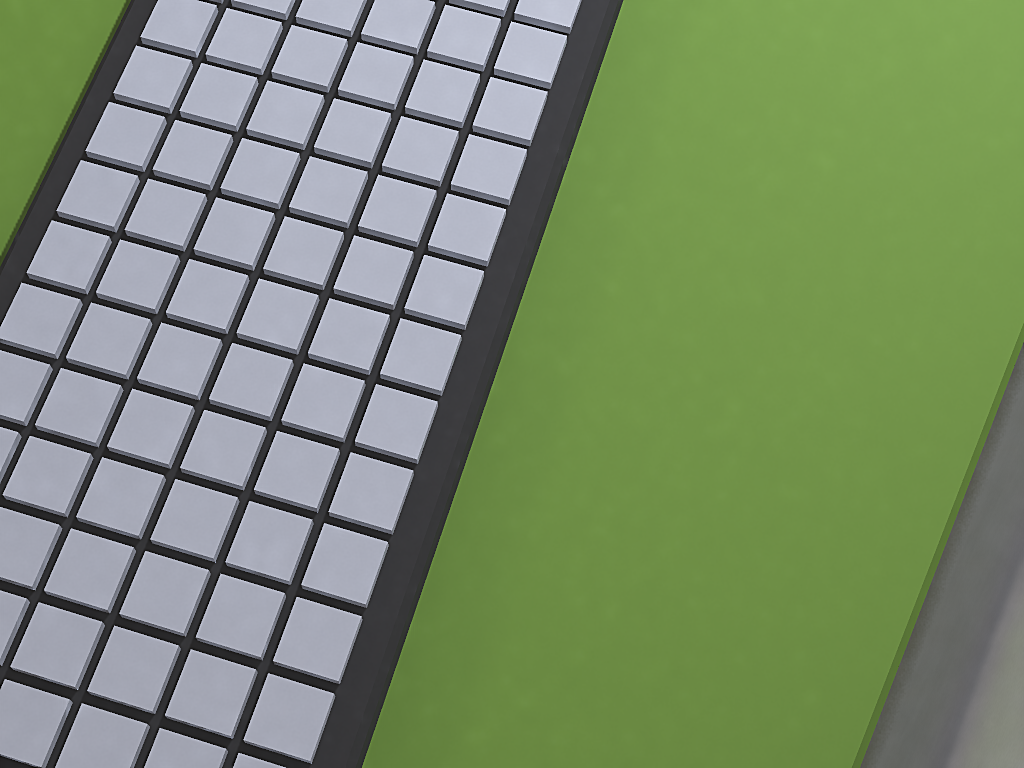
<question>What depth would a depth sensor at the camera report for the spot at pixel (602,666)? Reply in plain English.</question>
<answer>The photo places the spot at pixel (602,666) at a depth of 0.396 m.</answer>
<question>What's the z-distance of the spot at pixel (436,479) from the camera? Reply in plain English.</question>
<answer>The camera sees the spot at pixel (436,479) at a depth of 0.400 m.</answer>
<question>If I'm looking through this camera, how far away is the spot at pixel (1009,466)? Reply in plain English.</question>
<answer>The distance from the camera to the spot at pixel (1009,466) comes out to 0.521 m.</answer>
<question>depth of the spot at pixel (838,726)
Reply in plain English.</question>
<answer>The range from the camera to the spot at pixel (838,726) is 0.391 m.</answer>
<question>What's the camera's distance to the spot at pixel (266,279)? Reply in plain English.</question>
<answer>Judging by eye, the spot at pixel (266,279) is 0.422 m from the camera.</answer>
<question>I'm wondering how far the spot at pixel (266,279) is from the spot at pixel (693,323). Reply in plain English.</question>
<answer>From the spot at pixel (693,323) to the spot at pixel (266,279) it is 0.112 m.</answer>
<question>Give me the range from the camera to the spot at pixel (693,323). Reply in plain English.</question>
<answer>The spot at pixel (693,323) has a depth from the camera of 0.434 m.</answer>
